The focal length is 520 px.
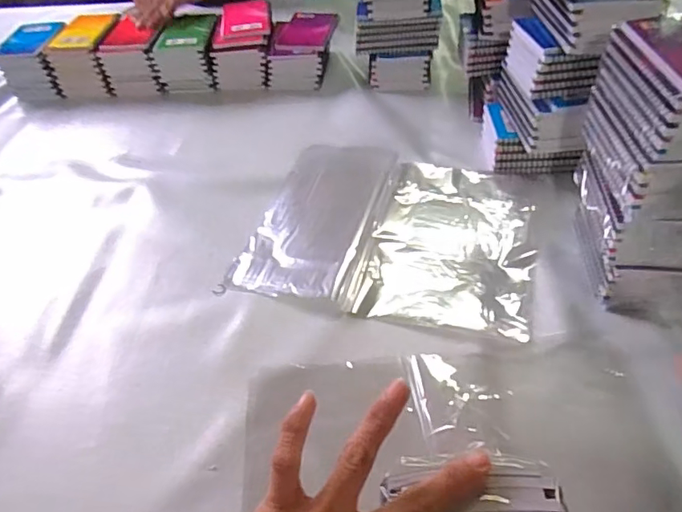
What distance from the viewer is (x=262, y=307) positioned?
1.775ft

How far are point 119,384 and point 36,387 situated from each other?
3.10 inches

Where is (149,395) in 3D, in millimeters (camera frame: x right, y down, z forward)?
(-177, 129, 477)

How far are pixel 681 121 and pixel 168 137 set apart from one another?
67.2cm

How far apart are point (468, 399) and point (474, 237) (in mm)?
205

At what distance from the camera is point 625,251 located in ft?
1.510

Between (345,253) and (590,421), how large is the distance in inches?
11.07

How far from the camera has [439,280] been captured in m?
0.553

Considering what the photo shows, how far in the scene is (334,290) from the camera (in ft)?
1.779

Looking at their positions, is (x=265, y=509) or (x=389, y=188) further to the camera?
(x=389, y=188)

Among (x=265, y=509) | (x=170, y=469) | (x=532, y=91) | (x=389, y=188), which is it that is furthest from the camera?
(x=389, y=188)

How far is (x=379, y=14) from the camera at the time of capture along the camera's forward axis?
74.9 cm

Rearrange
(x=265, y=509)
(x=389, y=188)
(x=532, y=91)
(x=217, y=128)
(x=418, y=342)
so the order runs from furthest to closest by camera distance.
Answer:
(x=217, y=128) → (x=389, y=188) → (x=532, y=91) → (x=418, y=342) → (x=265, y=509)

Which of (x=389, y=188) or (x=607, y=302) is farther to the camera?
(x=389, y=188)

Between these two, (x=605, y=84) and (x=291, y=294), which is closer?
(x=605, y=84)

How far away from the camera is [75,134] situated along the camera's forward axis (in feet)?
2.658

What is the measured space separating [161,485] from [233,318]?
0.564 feet

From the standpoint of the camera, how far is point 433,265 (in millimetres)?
568

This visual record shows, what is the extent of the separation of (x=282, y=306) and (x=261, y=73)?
1.536 feet

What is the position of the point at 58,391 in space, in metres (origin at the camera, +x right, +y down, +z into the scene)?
(-0.263, 0.126, 0.479)

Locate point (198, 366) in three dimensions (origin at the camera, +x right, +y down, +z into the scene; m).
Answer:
(-0.138, 0.106, 0.498)

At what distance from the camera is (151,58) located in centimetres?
81.9

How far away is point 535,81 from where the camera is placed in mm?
565
